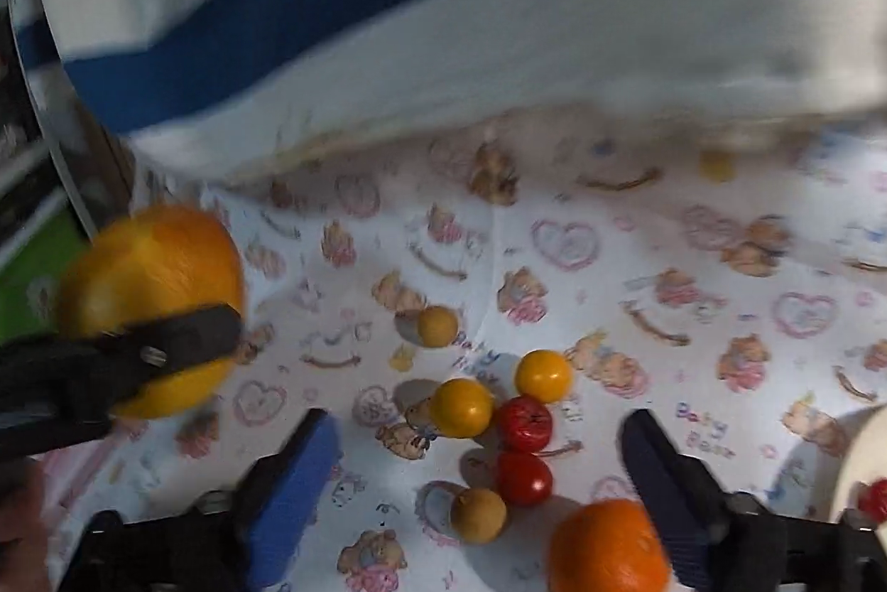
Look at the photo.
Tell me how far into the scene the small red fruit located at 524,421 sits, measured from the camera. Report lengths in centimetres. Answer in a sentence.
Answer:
The depth of the small red fruit located at 524,421 is 19.1 centimetres.
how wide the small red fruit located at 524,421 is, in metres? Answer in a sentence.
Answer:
The real width of the small red fruit located at 524,421 is roughly 0.024 metres.
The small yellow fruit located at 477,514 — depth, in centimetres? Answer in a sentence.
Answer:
The camera sees the small yellow fruit located at 477,514 at a depth of 16.0 centimetres.
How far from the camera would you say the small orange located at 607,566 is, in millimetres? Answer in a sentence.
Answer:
Relative to the camera, the small orange located at 607,566 sits at a depth of 121 millimetres.
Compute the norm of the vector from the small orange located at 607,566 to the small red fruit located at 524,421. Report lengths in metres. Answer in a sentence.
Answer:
The direct distance between the small orange located at 607,566 and the small red fruit located at 524,421 works out to 0.080 metres.
